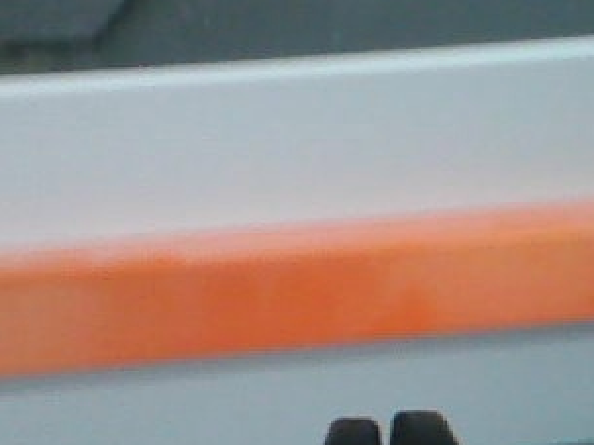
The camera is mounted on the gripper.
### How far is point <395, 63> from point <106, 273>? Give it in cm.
roughly 8.0 cm

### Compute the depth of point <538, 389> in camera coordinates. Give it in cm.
Point <538, 389> sits about 23.6 cm away.

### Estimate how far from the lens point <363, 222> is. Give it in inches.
It's about 9.2 in away.

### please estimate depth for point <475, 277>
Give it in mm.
214 mm, roughly.

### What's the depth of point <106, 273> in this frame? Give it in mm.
Its depth is about 213 mm.

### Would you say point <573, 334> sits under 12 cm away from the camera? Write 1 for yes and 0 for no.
0

